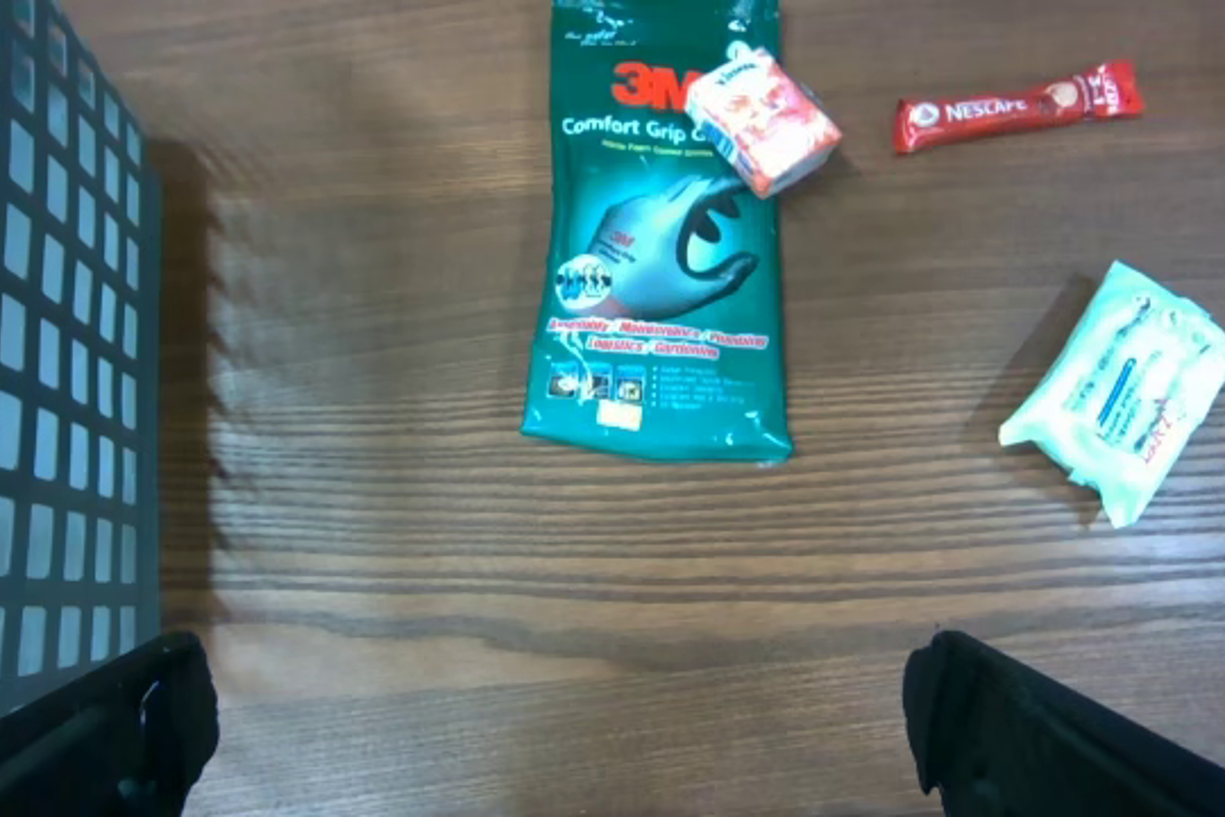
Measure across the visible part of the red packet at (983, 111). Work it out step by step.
Physical span ≈ 15.0 cm
Edges: (894, 126), (1136, 86)
Span in the image = √((1136 - 894)² + (126 - 86)²) = 245 px
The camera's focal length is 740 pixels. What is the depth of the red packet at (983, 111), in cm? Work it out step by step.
Depth = focal length × physical span / span in the image = 740 × 15.0 / 245 = 45.3 cm
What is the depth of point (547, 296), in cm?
39.2
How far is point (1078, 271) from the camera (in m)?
0.416
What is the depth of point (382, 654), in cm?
37.0
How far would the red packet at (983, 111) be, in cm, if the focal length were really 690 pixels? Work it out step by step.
Depth = focal length × physical span / span in the image = 690 × 15.0 / 245 = 42.2 cm
